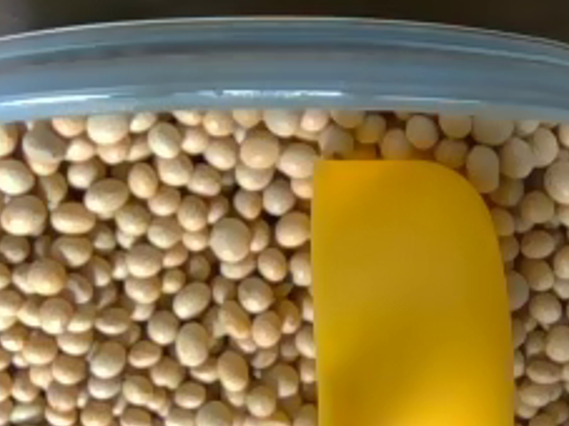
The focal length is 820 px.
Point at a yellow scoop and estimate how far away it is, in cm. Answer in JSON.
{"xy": [407, 344], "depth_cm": 13.3}
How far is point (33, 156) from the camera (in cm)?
13.6
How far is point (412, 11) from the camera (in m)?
0.183
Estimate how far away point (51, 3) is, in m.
0.183
